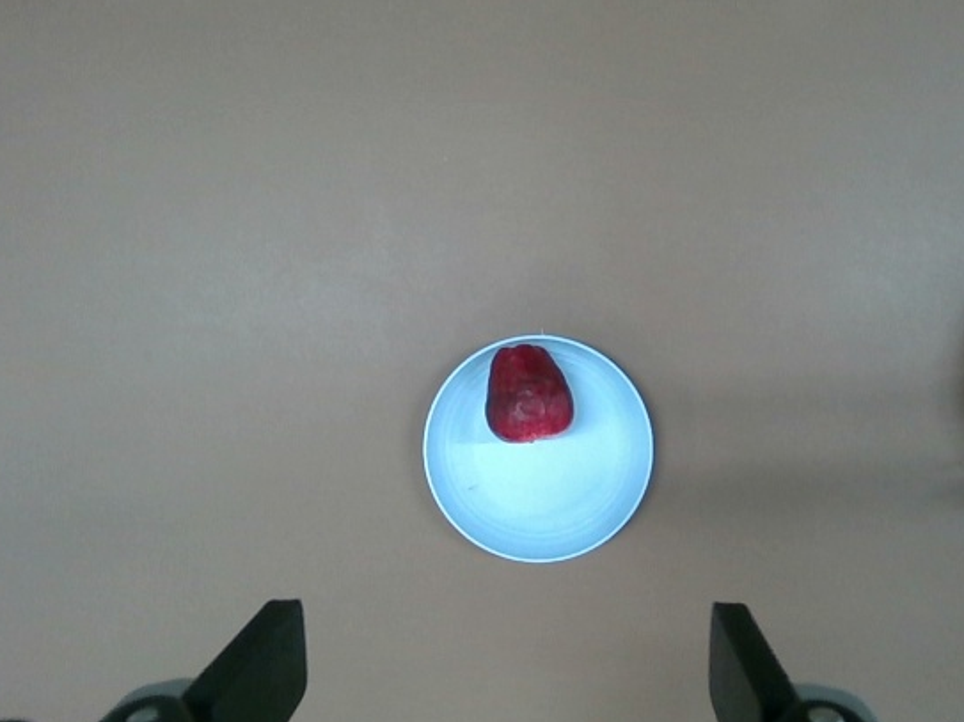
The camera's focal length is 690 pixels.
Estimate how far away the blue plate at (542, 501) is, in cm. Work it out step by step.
True size ~ 19.8 cm
Edge pixels: (425, 448), (652, 448)
Size in the image = 652 - 425 = 227 px
Distance = focal length * true size / size in the image = 690 * 19.8 / 227 = 60.2 cm
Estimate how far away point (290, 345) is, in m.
0.613
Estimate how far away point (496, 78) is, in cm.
59.6
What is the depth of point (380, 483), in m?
0.622
